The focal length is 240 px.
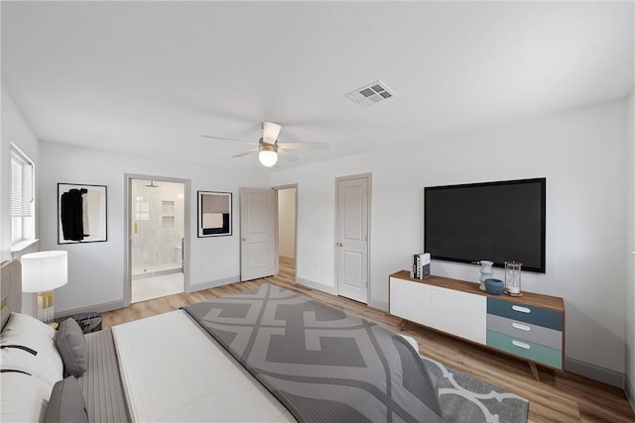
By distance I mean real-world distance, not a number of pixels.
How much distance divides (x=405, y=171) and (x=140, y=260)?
19.7ft

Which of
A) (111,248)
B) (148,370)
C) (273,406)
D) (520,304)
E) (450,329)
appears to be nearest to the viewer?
(273,406)

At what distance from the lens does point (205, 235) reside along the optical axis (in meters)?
4.64

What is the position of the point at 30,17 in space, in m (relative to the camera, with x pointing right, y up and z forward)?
(-1.39, 0.94, 1.17)

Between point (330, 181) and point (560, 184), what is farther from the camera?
point (330, 181)

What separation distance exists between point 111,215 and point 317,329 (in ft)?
12.0

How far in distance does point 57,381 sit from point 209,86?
6.44 feet

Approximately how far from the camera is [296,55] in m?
1.48

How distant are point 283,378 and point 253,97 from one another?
2.00 metres

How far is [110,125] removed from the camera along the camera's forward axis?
8.51 ft

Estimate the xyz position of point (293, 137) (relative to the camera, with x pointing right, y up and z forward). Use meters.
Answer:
(-0.30, 0.91, 2.96)

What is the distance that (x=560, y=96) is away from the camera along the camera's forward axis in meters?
2.00

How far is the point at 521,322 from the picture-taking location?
7.23 feet

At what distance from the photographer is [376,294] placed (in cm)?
373

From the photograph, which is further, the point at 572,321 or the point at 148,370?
the point at 572,321

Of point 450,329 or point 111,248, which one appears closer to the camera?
point 450,329

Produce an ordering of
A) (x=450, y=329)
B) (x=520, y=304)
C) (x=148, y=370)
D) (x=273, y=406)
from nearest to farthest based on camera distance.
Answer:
(x=273, y=406)
(x=148, y=370)
(x=520, y=304)
(x=450, y=329)

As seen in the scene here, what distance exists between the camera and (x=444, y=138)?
3.05m

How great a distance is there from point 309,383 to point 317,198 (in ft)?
11.7

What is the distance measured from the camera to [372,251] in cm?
378

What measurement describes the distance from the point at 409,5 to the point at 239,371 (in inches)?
85.0

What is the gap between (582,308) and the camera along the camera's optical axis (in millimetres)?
2219

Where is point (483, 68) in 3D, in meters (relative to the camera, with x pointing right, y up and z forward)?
(1.11, 0.95, 1.61)
